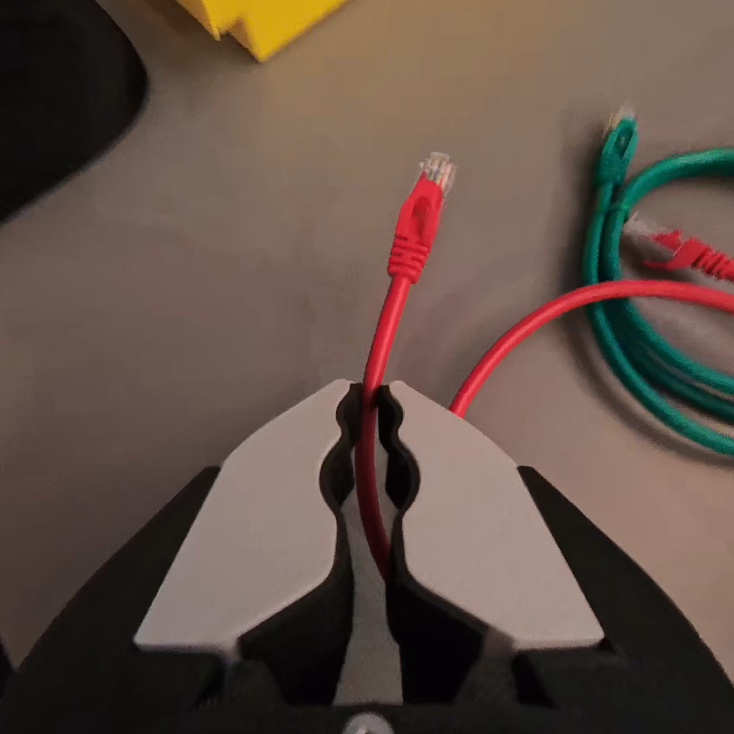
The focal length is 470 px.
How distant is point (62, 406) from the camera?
199 mm

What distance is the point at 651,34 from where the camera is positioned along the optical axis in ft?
0.762

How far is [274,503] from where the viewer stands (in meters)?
0.085

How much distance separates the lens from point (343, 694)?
0.482ft

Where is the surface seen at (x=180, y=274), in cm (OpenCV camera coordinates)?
(-8.1, -3.8, 21.6)

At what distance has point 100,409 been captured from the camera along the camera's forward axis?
0.196 m

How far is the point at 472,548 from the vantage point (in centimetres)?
7.5

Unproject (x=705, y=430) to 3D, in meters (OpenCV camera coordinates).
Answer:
(0.113, 0.023, 0.154)

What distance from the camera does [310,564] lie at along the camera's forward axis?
7.2 centimetres

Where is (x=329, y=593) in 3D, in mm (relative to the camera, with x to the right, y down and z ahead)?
(-6, 34, 68)

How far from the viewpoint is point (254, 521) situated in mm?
81

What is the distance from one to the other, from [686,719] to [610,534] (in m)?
0.116

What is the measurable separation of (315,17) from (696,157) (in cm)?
18.8

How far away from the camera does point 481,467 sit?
9.3cm
